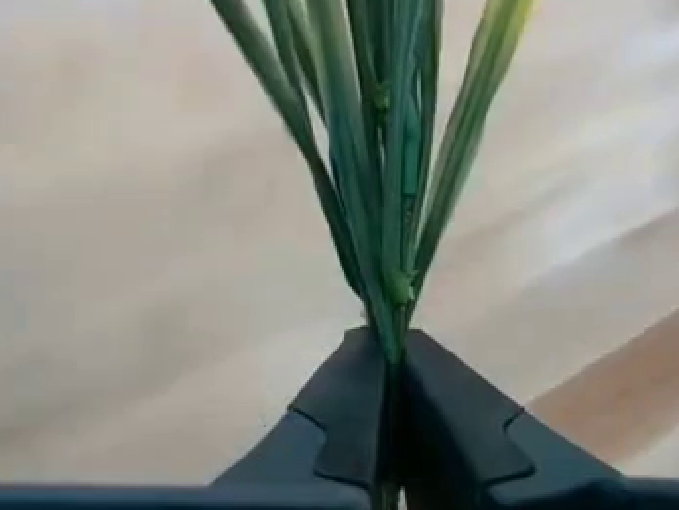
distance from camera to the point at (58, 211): 18.8 cm.
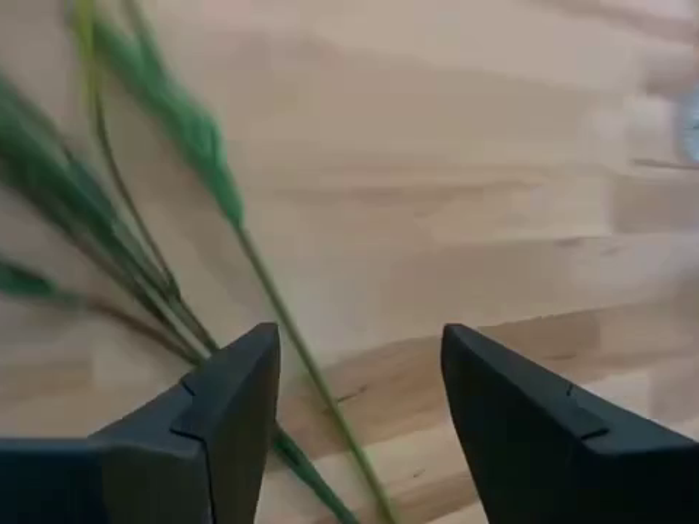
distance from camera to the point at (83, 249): 15.4 cm.
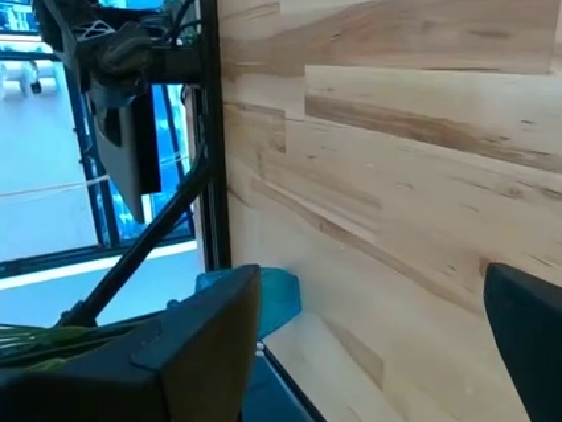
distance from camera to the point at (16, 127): 277.9 cm.
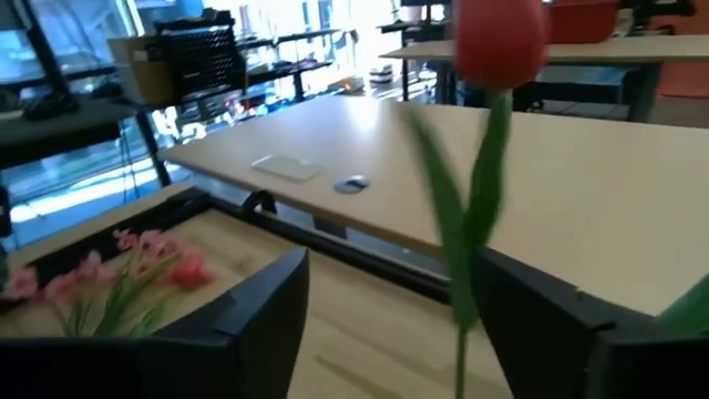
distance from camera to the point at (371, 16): 438.4 cm.
